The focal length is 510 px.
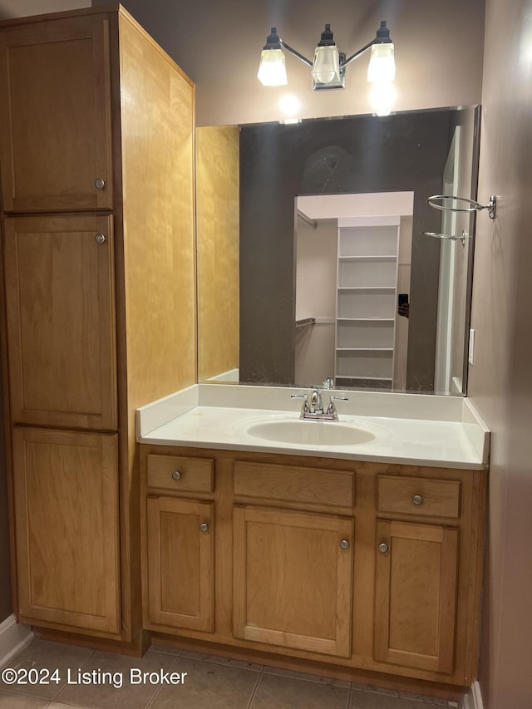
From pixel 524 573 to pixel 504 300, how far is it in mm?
671

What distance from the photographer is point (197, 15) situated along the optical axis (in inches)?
83.4

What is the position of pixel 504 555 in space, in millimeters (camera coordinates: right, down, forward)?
(575, 485, 1235)

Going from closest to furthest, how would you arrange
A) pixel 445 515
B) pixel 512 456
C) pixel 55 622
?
1. pixel 512 456
2. pixel 445 515
3. pixel 55 622

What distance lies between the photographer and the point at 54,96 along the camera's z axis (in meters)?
1.66

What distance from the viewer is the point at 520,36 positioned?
125 centimetres

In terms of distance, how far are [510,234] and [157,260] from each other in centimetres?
118

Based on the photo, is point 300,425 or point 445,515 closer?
point 445,515

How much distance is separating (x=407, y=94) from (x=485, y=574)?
1.71 m

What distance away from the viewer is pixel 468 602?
156cm

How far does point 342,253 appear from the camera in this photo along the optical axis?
2.05 metres

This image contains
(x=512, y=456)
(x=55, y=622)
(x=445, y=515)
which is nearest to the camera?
(x=512, y=456)

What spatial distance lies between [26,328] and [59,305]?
157mm

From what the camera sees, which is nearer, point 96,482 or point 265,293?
point 96,482

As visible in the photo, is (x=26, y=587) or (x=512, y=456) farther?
(x=26, y=587)

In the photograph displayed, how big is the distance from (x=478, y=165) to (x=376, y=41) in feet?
1.96

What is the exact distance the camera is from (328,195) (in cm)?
206

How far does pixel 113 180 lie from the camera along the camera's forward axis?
5.40ft

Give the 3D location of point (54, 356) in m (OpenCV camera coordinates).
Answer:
(-0.73, 0.01, 1.76)

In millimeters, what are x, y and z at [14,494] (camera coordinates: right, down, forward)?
(-909, 508, 1851)

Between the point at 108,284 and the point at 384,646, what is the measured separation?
1.46 meters

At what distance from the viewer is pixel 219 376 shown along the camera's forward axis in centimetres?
226

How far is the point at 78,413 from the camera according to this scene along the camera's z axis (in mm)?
1755
